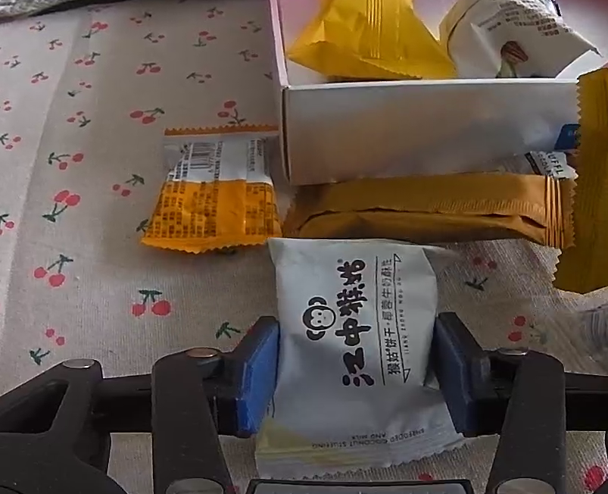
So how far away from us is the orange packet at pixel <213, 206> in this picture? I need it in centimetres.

It's roughly 20.7 centimetres from the lens.

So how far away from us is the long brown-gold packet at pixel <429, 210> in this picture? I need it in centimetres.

It's roughly 19.0 centimetres from the lens.

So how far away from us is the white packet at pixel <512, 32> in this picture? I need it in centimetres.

It's roughly 21.1 centimetres from the lens.

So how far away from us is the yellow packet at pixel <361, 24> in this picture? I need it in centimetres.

It's roughly 22.5 centimetres from the lens.

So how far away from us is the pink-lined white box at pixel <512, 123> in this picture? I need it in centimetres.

It's roughly 20.1 centimetres from the lens.

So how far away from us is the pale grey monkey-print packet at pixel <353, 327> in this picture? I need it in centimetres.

It's roughly 14.7 centimetres from the lens.

